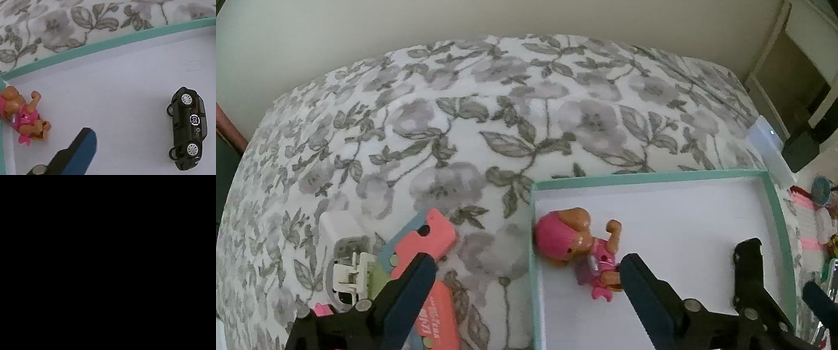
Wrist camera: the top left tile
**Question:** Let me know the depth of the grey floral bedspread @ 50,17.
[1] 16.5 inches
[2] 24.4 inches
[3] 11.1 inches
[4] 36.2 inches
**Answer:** 3

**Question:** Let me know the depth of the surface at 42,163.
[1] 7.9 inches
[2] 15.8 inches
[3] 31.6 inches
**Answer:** 1

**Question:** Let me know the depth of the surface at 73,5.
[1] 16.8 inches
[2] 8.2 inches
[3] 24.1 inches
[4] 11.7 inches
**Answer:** 4

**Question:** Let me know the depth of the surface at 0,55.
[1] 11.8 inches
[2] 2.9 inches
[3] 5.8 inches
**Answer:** 1

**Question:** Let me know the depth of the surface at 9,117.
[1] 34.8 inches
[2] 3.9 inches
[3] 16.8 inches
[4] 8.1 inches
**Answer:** 4

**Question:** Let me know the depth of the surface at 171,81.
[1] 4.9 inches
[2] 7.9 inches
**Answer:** 2

